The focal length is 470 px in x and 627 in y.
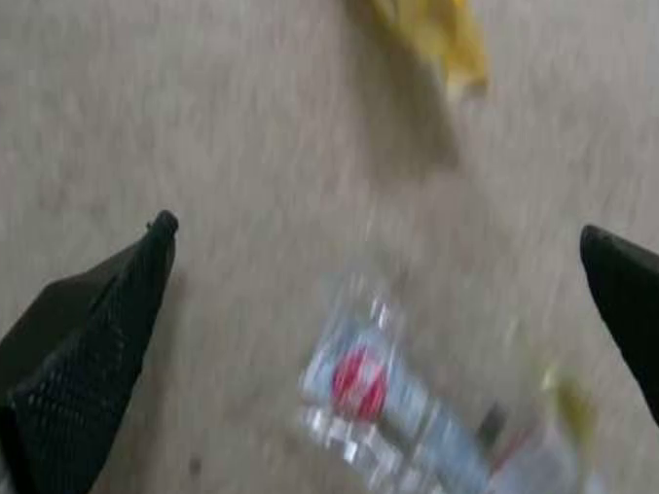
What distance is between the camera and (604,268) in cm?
11.3

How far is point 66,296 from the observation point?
0.09 m

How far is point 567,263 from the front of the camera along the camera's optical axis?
0.648 feet

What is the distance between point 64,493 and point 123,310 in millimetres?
27

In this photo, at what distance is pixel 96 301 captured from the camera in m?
0.09

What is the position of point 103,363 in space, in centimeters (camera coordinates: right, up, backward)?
(-4.1, -1.6, -8.8)

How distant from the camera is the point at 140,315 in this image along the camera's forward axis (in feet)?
0.34

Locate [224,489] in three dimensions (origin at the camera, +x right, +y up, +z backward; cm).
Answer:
(-2.9, -5.1, -13.5)

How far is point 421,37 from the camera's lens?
0.565ft

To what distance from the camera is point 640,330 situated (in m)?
0.10

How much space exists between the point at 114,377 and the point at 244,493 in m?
0.06

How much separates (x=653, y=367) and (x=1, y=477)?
0.12 metres

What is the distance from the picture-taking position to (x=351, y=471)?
5.67 inches

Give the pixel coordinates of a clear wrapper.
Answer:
(401, 425)
